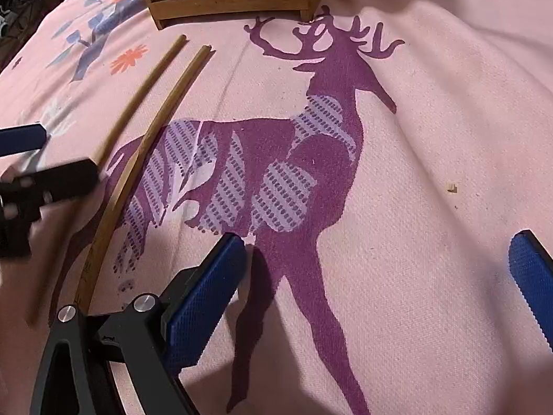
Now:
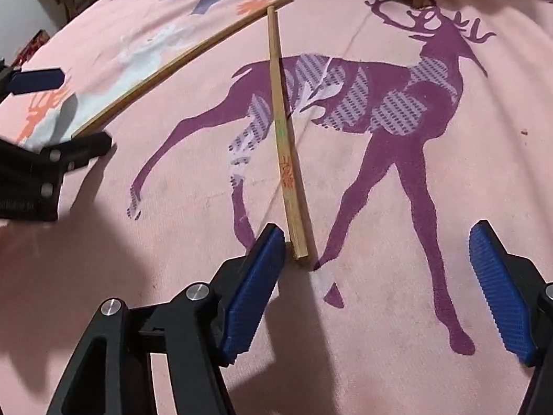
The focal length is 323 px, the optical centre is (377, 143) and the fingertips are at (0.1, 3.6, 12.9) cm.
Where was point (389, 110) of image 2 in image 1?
[270, 195]
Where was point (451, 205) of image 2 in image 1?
[362, 319]
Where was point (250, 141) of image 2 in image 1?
[130, 259]
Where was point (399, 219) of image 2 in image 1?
[301, 349]
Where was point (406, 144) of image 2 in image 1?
[295, 245]
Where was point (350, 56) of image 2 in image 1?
[223, 116]
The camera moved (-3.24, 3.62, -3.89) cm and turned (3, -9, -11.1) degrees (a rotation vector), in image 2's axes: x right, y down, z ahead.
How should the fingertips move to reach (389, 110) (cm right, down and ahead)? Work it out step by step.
Same point in image 1: (270, 195)
Lens distortion: small
Corrected for the turn = (270, 195) rotated by (-3, 9, 11.1) degrees = (314, 194)
Shift in y = 194 - 110 = 84 px
Pixels from centre = 194 - 143 = 51 px
Depth = (focal length · move down - pixels from centre · move ahead) / shift = (323 · 3.62 - 51 · (-3.89)) / 84 = (1169.26 - (-198.39)) / 84 = 1367.65 / 84 = 16.3 cm
Right of the camera = (x - centre x) · depth / focal length = (389 - 377) · 16.3 / 323 = 0.6 cm
Down from the camera = (y - centre y) · depth / focal length = (110 - 143) · 16.3 / 323 = -1.7 cm
Offset = (right, down, depth) - fingertips = (0.6, -1.7, 16.3) - (0.1, 3.6, 12.9) = (0.5, -5.3, 3.4) cm
Is that point where the fingertips would close? no
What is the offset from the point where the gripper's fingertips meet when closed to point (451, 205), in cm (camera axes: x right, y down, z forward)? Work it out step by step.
Same point in image 1: (362, 319)
Lens distortion: too large to triangulate
Depth by eye ≈ 12.9 cm
Right of the camera ≈ 3.1 cm
Down from the camera ≈ 2.6 cm
Offset = (right, down, depth) - fingertips = (3.1, 2.6, 12.9) - (0.1, 3.6, 12.9) = (3.0, -1.0, 0.0) cm
Is that point where the fingertips would close? maybe
